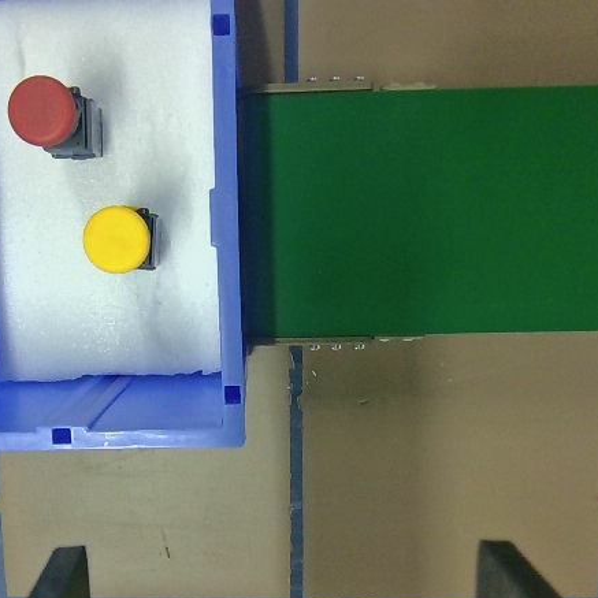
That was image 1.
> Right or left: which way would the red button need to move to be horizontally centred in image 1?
right
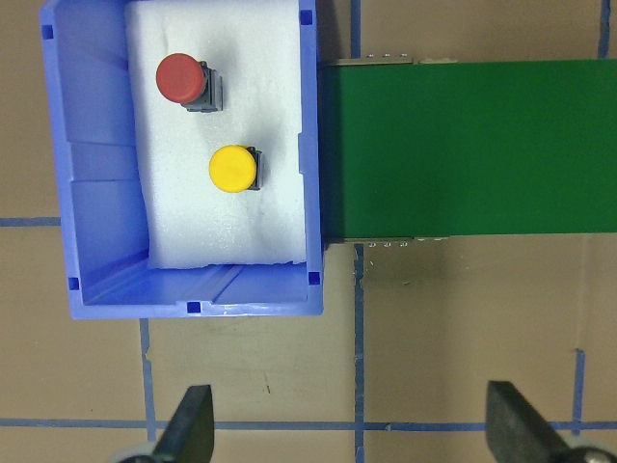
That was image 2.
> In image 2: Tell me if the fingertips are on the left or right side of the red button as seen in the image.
right
